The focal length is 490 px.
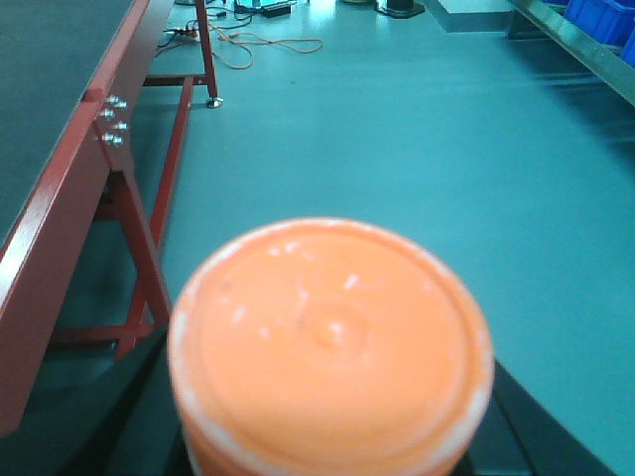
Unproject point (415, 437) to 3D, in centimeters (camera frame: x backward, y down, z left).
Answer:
(-7.2, 3.2, -1.6)

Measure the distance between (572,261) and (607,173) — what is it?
56.2 centimetres

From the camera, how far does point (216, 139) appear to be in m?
2.10

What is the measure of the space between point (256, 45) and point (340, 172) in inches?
49.76

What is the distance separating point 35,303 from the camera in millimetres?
546

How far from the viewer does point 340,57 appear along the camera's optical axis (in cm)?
269.6

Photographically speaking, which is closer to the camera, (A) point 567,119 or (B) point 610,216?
(B) point 610,216

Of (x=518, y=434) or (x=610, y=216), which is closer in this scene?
(x=518, y=434)

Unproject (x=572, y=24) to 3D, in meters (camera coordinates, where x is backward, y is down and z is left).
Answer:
(-2.239, -0.867, -1.198)

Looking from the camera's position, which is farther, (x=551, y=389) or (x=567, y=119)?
(x=567, y=119)

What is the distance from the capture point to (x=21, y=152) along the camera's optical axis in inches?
27.35

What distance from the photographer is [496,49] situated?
109.38 inches

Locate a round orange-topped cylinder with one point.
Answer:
[329, 337]

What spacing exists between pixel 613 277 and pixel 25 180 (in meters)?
1.60

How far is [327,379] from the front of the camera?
0.258ft

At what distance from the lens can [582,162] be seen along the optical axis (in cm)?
198.2

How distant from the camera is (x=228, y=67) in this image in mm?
2598

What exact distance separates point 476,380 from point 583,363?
1.46 m
